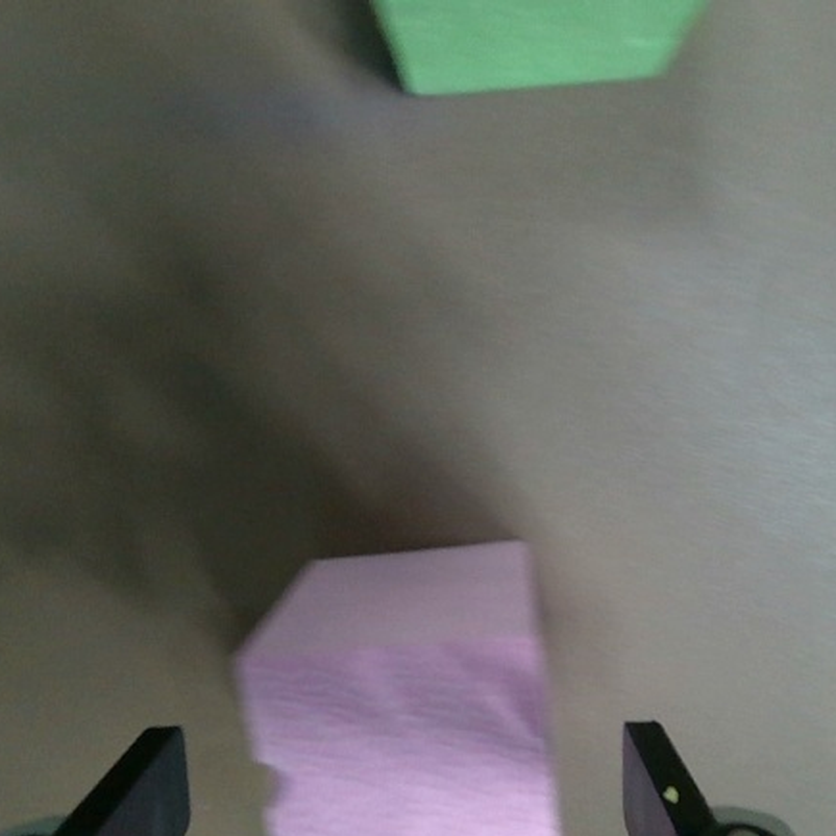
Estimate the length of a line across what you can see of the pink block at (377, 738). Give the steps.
True span ≈ 5.7 cm
Endpoints: (254, 751), (547, 722)
Span in the image = √((547 - 254)² + (751 - 722)²) = 294 px
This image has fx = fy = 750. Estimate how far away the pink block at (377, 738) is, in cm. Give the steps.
Distance from the camera = focal length × true span / span in the image = 750 × 5.7 / 294 = 14.5 cm
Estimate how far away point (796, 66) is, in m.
0.174
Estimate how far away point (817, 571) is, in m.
0.194
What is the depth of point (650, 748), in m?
0.136
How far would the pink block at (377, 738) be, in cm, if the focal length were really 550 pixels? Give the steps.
Distance from the camera = focal length × true span / span in the image = 550 × 5.7 / 294 = 10.7 cm
